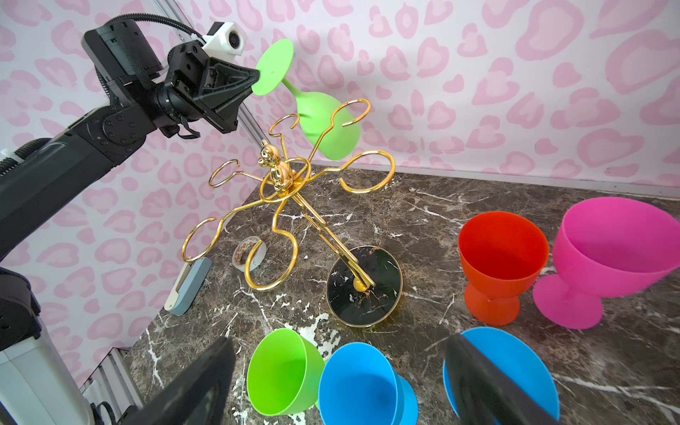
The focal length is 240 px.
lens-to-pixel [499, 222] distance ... 29.2 centimetres.
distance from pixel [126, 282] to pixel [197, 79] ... 63.4 centimetres.
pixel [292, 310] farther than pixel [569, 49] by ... 17.8 centimetres.
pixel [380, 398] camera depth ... 31.1 centimetres.
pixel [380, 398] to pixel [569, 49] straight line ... 51.8 centimetres.
